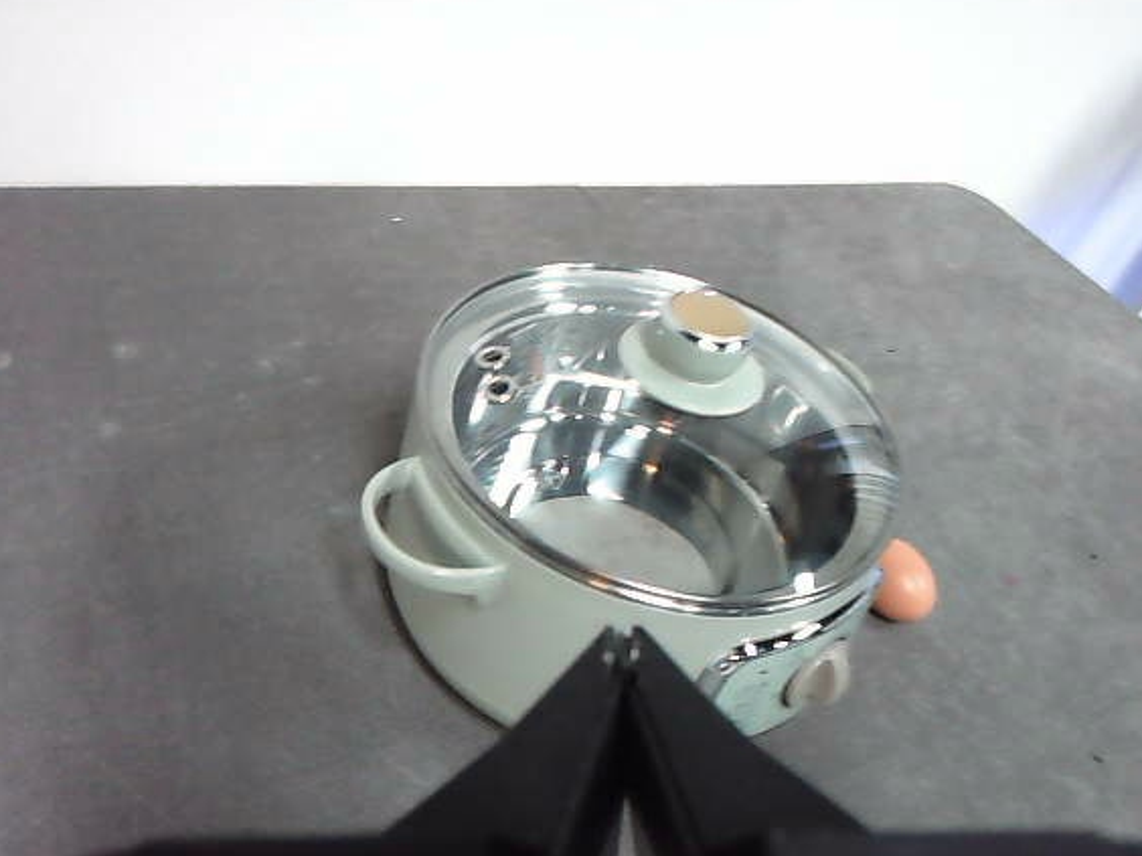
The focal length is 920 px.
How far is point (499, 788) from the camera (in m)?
0.09
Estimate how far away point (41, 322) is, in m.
0.56
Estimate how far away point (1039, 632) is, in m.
0.60
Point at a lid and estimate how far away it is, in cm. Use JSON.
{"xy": [685, 456], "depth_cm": 55.5}
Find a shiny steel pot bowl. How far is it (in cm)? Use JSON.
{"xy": [632, 452], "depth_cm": 55.5}
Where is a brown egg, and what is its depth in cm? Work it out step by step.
Position in the image: (906, 593)
Edges: (902, 619), (913, 547)
Apparent size = sqrt((913 - 902)**2 + (619 - 547)**2) = 73 px
Physical size ~ 4.5 cm
Depth = focal length * physical size / apparent size = 920 * 4.5 / 73 = 56.7 cm
